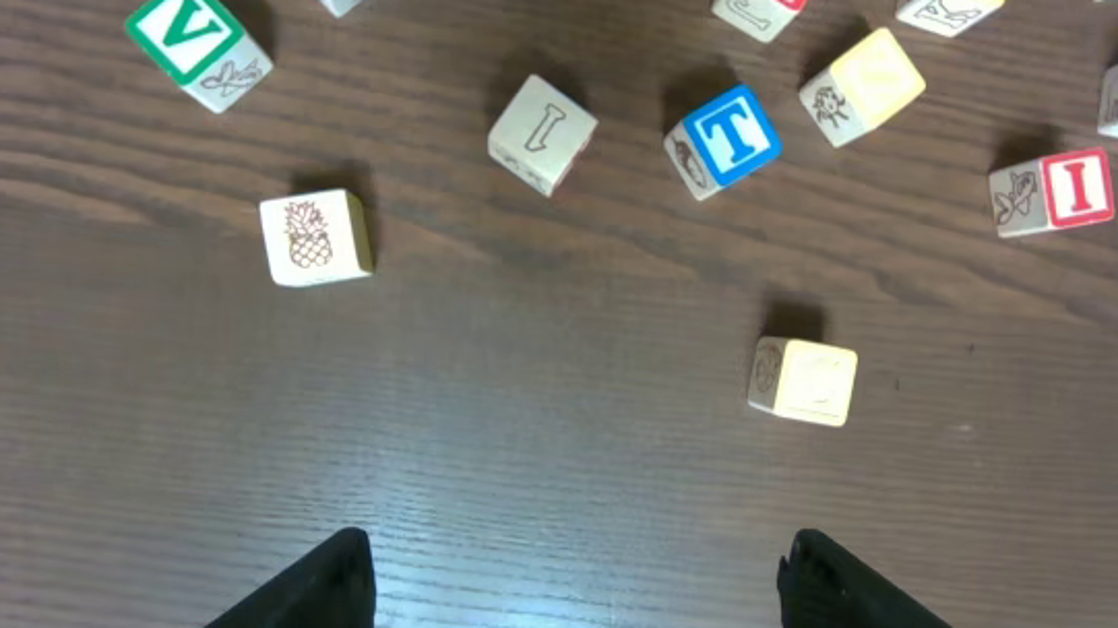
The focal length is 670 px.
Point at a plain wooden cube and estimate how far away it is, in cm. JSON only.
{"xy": [800, 387], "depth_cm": 25.8}
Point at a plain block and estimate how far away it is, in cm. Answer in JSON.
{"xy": [542, 129], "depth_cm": 24.5}
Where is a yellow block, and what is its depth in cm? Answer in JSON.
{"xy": [879, 77], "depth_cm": 25.8}
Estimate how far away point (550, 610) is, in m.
0.280
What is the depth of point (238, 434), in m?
0.265
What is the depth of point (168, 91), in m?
0.260
